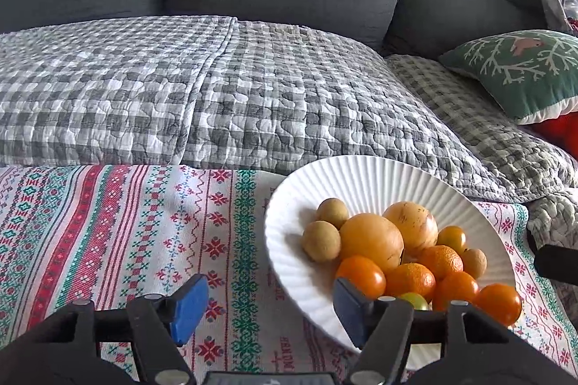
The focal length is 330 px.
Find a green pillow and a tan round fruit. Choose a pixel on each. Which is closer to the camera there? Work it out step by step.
Green pillow: at (540, 76), depth ≈ 34.9 cm
Tan round fruit: at (320, 242), depth ≈ 21.7 cm
Depths: 21.7 < 34.9
Closer: tan round fruit
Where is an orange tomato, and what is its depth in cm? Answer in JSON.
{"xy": [360, 270], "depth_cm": 20.2}
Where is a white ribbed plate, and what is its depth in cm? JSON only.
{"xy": [367, 184], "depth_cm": 29.4}
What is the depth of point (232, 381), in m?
0.061
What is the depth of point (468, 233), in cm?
26.1
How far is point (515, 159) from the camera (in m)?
0.347
